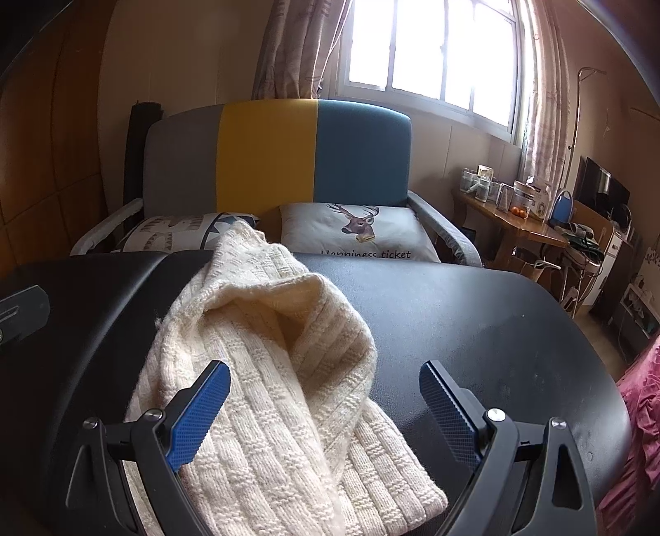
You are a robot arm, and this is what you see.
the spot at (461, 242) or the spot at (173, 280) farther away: The spot at (461, 242).
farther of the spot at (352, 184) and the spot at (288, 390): The spot at (352, 184).
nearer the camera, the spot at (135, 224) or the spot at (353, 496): The spot at (353, 496).
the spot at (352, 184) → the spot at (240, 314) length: 81 cm.
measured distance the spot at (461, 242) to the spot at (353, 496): 68 cm.
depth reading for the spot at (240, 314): 24 cm.
